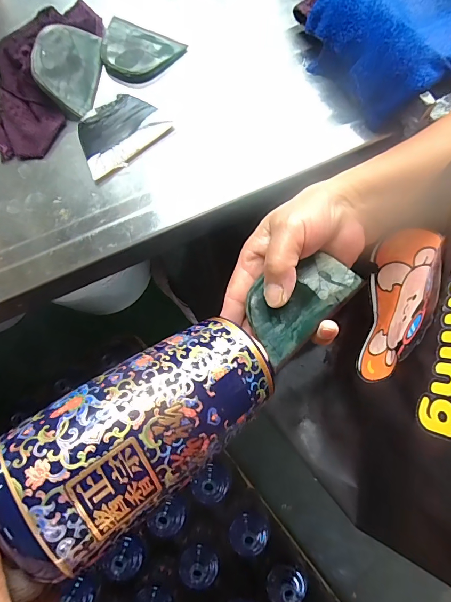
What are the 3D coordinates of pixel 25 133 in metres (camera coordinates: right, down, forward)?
(-0.178, -0.150, 0.313)

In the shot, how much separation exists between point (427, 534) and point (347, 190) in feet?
0.73

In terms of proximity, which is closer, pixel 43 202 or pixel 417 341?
pixel 417 341

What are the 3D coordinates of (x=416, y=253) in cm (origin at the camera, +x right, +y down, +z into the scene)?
(14.6, -3.7, 26.8)

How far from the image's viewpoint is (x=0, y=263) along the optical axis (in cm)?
28.8

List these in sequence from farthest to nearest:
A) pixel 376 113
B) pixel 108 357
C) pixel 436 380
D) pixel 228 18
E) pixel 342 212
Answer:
pixel 108 357 > pixel 228 18 > pixel 376 113 > pixel 342 212 > pixel 436 380

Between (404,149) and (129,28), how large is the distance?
285 millimetres

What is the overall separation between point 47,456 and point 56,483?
0.044 ft

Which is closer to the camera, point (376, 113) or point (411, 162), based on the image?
point (411, 162)

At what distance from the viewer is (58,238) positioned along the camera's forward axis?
0.29m

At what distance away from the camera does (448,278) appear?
0.654ft

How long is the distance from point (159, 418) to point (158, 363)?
34mm

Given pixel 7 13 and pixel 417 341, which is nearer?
pixel 417 341

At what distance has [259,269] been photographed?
0.857 feet

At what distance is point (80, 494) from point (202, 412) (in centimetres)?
7.1

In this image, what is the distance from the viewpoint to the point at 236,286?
0.26m

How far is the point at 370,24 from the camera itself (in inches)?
10.79

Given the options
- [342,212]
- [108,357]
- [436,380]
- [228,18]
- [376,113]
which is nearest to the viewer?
[436,380]

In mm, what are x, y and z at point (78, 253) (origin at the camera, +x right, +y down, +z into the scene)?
(-119, -38, 284)

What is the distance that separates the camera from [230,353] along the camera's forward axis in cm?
22.2

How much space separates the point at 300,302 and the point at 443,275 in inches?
3.58

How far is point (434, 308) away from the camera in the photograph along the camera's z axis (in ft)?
0.67

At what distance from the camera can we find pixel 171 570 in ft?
2.21
